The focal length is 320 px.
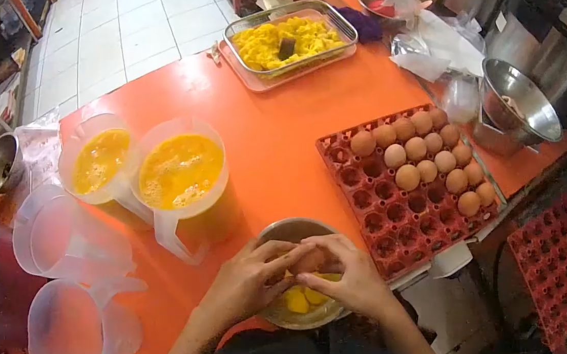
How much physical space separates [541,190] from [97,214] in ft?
3.170

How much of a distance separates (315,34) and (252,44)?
0.170 metres

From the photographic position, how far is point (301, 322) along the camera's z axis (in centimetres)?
41.9

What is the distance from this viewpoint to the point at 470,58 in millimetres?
680

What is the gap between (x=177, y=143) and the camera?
41.6 centimetres

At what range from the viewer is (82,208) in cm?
39.6

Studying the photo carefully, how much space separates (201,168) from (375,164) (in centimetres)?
32.1

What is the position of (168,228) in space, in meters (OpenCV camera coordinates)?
(-0.138, 0.059, 0.356)

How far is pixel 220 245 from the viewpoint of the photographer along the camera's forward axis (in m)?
0.530

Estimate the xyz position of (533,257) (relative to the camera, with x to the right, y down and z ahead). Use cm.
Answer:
(53.3, 16.2, 50.0)

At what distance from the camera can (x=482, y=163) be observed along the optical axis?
62.0 cm

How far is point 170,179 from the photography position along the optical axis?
398 mm

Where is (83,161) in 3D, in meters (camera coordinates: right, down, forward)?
(-0.307, -0.031, 0.415)

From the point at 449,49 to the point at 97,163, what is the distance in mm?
832

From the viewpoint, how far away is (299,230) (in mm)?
479

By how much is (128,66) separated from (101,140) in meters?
1.854

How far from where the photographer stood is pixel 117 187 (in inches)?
14.63
